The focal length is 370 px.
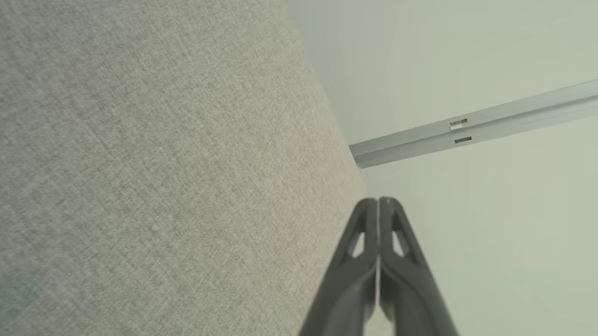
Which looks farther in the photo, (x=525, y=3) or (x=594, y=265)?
(x=594, y=265)

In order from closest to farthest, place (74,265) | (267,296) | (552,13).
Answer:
(74,265) < (267,296) < (552,13)

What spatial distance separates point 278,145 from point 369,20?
47.5 centimetres

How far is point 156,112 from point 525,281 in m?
1.004

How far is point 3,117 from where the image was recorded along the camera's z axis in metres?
0.146

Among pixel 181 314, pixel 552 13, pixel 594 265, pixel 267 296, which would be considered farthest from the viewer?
pixel 594 265

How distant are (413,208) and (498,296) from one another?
386 millimetres

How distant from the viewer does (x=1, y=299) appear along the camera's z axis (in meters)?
0.133

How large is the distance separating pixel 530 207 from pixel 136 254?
0.843 meters

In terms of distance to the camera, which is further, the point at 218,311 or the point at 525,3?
the point at 525,3

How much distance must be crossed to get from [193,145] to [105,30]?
6.6cm

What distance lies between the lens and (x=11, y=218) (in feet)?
0.464

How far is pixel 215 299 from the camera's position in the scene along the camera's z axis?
205mm

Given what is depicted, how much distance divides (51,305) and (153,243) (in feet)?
0.153

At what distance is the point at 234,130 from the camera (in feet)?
0.823

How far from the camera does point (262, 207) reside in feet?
0.841

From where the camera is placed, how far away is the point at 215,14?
0.267 meters

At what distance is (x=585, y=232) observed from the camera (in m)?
0.752

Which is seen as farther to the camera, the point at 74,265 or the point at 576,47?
the point at 576,47

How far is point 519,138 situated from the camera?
2.294 feet

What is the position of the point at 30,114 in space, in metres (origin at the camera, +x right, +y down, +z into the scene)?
(-0.098, -0.019, 0.154)

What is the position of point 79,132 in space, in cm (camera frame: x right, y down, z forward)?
(-8.8, -1.4, 16.7)

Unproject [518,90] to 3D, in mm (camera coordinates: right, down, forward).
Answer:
(413, -149, 649)
